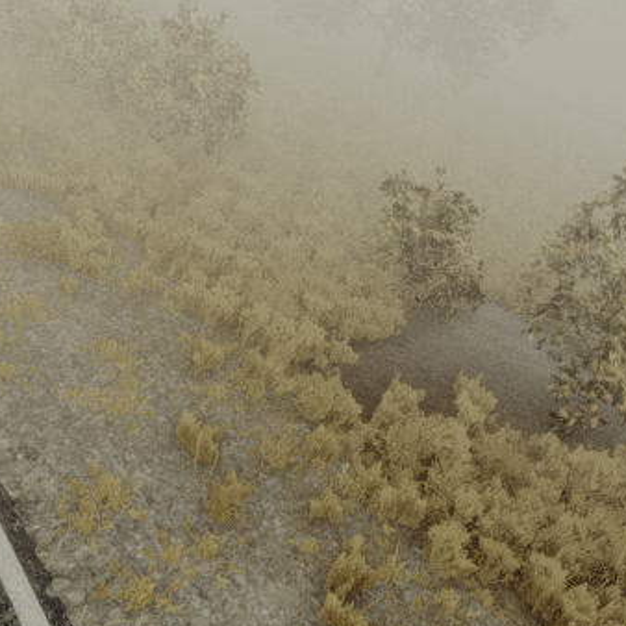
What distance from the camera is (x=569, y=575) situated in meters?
6.58

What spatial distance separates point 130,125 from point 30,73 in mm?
3981

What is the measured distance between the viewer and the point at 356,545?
18.2ft

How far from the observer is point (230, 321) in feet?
27.5

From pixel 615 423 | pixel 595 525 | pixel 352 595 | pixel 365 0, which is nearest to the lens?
pixel 352 595

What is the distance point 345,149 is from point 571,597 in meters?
13.2

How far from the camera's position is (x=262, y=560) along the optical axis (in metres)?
5.39

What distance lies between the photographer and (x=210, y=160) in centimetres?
1259

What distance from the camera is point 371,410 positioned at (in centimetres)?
800

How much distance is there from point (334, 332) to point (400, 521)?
11.4 feet

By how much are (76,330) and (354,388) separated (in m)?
3.74

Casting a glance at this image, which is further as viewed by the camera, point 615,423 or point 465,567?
point 615,423

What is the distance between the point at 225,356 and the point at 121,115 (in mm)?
8736

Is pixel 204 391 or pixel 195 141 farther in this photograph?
pixel 195 141

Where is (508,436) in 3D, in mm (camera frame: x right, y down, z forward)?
(2630, 1658, 8488)

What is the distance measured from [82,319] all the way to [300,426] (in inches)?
119

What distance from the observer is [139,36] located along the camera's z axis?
14.5m

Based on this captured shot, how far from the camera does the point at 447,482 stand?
674 centimetres

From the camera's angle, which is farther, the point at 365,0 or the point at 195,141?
the point at 365,0

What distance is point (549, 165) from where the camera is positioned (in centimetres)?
2242

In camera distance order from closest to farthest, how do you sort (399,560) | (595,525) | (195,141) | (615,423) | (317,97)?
(399,560) < (595,525) < (615,423) < (195,141) < (317,97)

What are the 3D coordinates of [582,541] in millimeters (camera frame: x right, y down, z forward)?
(3051, 2599, 7261)

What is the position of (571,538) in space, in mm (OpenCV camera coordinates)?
(2767, 2421, 6862)
